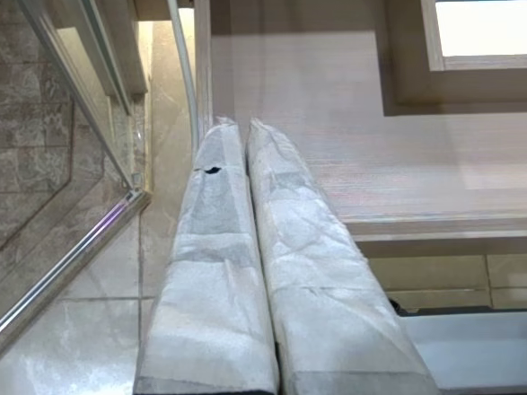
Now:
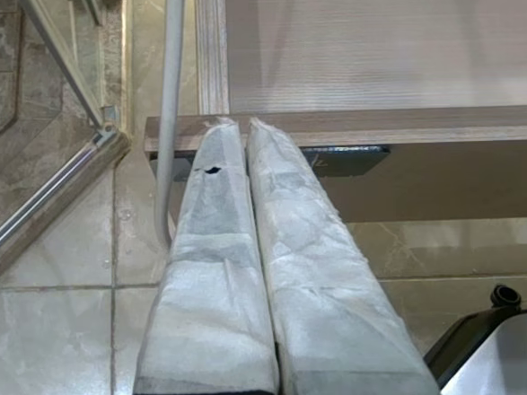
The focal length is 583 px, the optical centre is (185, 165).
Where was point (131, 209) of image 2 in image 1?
[152, 244]
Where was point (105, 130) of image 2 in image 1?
[134, 191]
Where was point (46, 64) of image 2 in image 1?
[90, 139]
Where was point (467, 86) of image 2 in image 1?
[364, 180]
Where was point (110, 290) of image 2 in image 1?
[138, 300]
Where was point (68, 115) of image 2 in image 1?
[108, 179]
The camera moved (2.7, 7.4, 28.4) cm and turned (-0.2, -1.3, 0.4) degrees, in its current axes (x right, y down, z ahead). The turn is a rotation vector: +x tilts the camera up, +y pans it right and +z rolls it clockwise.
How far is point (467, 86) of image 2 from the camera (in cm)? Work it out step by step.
In image 1: (364, 180)
Lens distortion: small
Corrected for the turn = (364, 180) rotated by (0.2, 1.3, -0.4) degrees = (379, 177)
Disparity in y = 177 - 86 = 91 px
Pixels from centre = 177 - 165 = 12 px
Depth = (focal length * move down - pixels from centre * move ahead) / disparity = (583 * 7.4 - 12 * 28.4) / 91 = (4314.2 - 340.8) / 91 = 3973.4 / 91 = 43.7 cm
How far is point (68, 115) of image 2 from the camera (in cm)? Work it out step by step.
In image 1: (108, 179)
Lens distortion: small
Corrected for the turn = (108, 179) rotated by (0.2, 1.3, -0.4) degrees = (122, 177)
Disparity in y = 177 - 115 = 62 px
Pixels from centre = 177 - 165 = 12 px
Depth = (focal length * move down - pixels from centre * move ahead) / disparity = (583 * 7.4 - 12 * 28.4) / 62 = (4314.2 - 340.8) / 62 = 3973.4 / 62 = 64.1 cm
